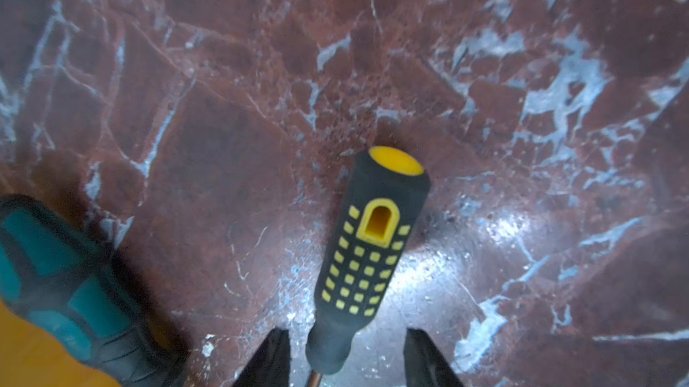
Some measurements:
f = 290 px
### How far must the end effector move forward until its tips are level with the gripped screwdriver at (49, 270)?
2.2 cm

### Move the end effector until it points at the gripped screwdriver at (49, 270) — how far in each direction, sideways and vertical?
11.8 cm left and 0.7 cm up

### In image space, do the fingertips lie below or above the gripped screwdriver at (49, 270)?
below

